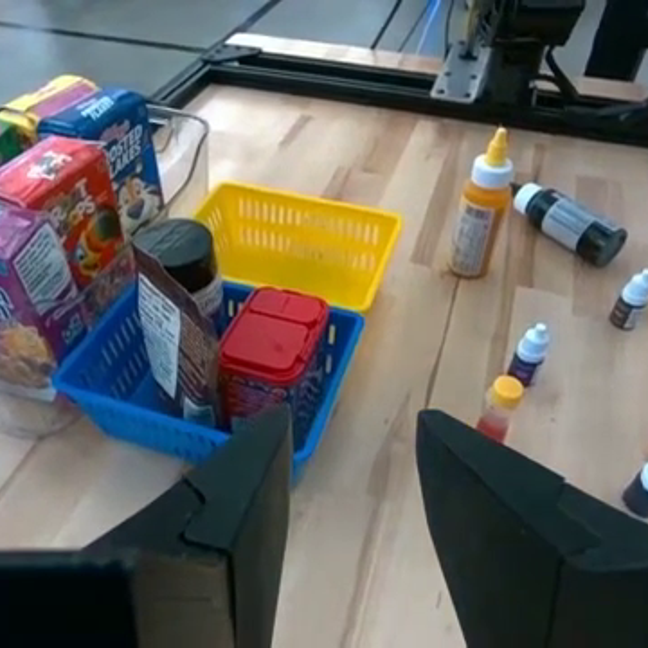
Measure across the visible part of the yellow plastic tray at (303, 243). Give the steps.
Physical size ≈ 15.1 cm
Edges: (196, 217), (386, 265)
Apparent size = √((386 − 196)² + (265 − 217)²) = 196 px
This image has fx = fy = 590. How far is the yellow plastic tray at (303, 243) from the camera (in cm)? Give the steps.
Distance from the camera = focal length × physical size ÷ apparent size = 590 × 15.1 ÷ 196 = 45.5 cm
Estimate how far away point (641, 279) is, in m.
0.41
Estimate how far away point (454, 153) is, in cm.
61.5
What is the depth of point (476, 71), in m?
0.71
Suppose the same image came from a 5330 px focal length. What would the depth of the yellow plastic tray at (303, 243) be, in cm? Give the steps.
Distance from the camera = focal length × physical size ÷ apparent size = 5330 × 15.1 ÷ 196 = 410.6 cm
